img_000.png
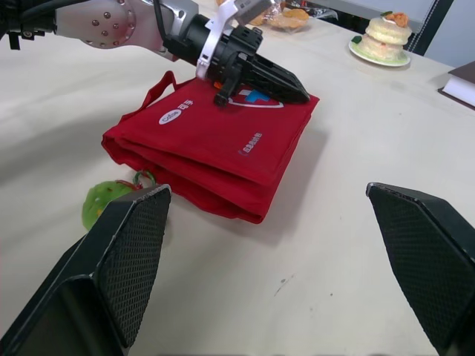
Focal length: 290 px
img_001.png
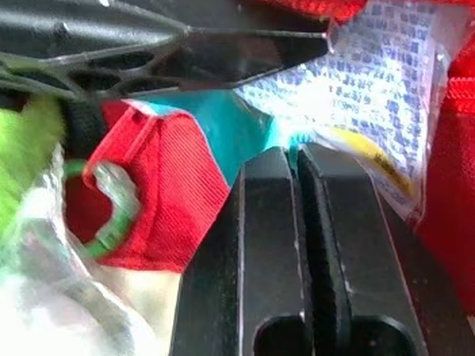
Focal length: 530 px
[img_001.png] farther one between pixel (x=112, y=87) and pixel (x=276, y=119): Pixel (x=276, y=119)
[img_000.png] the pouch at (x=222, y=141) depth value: 261 mm
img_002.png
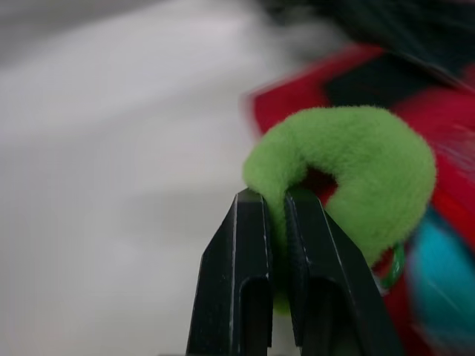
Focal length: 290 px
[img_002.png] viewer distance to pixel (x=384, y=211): 79 mm
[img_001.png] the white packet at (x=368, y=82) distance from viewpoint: 92 mm
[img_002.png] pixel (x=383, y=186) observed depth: 80 mm
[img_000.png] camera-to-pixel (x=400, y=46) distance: 567 mm
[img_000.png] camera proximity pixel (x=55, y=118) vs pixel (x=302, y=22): Pixel (x=55, y=118)
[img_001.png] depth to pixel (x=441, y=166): 98 mm
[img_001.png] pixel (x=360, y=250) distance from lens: 65 mm
